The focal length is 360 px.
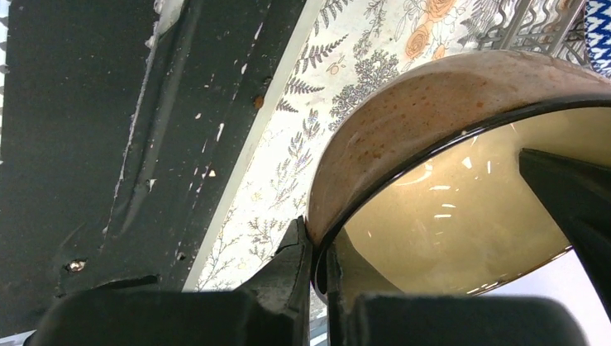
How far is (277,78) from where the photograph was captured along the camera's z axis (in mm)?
258

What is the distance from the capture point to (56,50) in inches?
6.88

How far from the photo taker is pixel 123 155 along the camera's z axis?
22.7 centimetres

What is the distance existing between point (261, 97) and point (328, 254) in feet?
0.597

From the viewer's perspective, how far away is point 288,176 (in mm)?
330

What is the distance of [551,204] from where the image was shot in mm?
150

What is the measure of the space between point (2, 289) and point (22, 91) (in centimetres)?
14.2

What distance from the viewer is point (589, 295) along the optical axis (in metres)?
0.670

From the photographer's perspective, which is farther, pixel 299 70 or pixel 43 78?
pixel 299 70

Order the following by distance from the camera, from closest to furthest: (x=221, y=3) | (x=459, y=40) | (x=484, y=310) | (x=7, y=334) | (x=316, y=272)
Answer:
(x=484, y=310) → (x=316, y=272) → (x=221, y=3) → (x=7, y=334) → (x=459, y=40)

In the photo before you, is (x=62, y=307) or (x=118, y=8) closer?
(x=62, y=307)

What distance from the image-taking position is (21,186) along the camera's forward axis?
0.204 m

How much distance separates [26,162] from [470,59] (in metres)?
0.223

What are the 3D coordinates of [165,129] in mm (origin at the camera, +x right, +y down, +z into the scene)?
(-89, -28, 233)

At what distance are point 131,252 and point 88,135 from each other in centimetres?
11.0

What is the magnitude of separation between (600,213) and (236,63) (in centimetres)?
20.6

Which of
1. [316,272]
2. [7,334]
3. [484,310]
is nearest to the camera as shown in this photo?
[484,310]

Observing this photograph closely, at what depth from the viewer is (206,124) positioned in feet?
0.812

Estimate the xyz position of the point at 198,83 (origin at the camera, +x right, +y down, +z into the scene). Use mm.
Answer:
(-66, -55, 226)

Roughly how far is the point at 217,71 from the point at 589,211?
0.207 metres

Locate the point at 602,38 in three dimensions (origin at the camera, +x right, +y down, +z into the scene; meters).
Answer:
(0.332, -0.151, 0.384)

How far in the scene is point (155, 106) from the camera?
0.720ft

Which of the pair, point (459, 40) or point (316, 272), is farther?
point (459, 40)
